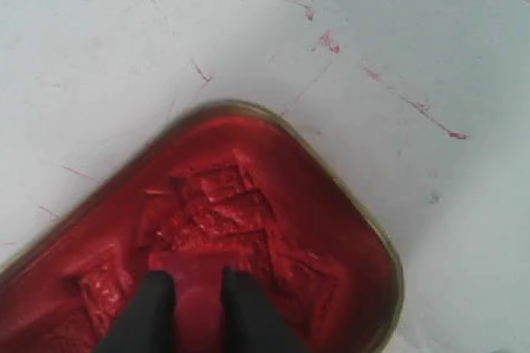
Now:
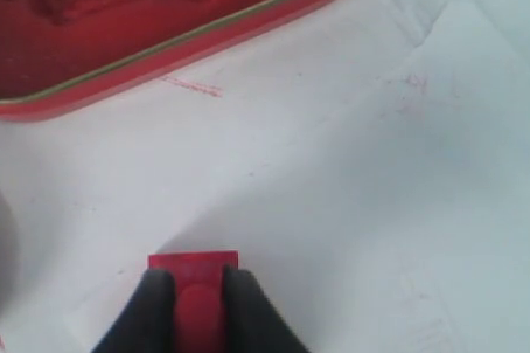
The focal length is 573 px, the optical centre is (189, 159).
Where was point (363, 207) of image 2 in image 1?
out of view
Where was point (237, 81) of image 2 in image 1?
out of view
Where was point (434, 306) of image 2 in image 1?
out of view
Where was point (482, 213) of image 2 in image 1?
out of view
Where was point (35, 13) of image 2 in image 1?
out of view
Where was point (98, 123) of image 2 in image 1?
out of view
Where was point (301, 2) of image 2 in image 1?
out of view
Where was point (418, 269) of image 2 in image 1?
out of view
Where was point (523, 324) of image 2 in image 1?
out of view
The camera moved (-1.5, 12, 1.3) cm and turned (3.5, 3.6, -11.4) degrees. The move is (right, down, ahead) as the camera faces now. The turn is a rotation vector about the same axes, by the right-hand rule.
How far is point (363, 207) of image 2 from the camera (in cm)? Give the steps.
Same point in image 1: out of view, so can't triangulate
Estimated depth: about 15.8 cm
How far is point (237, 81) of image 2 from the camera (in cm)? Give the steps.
Same point in image 1: out of view, so can't triangulate
Estimated depth: about 16.4 cm
